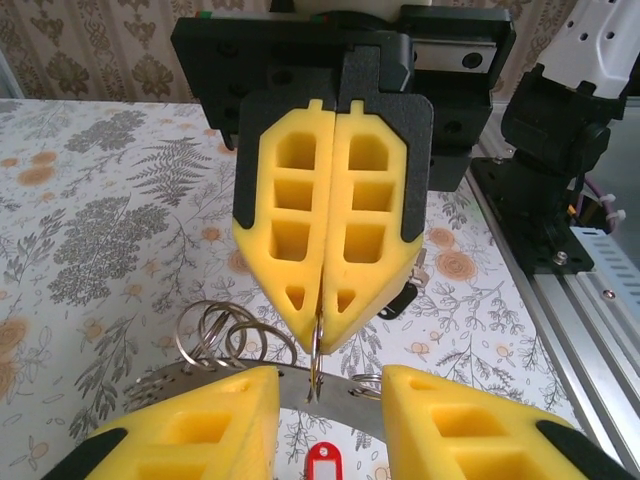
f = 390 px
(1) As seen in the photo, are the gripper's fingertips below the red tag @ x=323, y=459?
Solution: No.
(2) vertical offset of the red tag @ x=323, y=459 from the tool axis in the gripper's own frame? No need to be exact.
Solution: The gripper's vertical error to the red tag @ x=323, y=459, expressed in its own frame, is 6 inches down.
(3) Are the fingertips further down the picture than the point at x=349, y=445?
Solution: No.
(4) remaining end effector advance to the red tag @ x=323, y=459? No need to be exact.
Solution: In the gripper's forward direction, the gap from the tips to the red tag @ x=323, y=459 measures 4 inches.
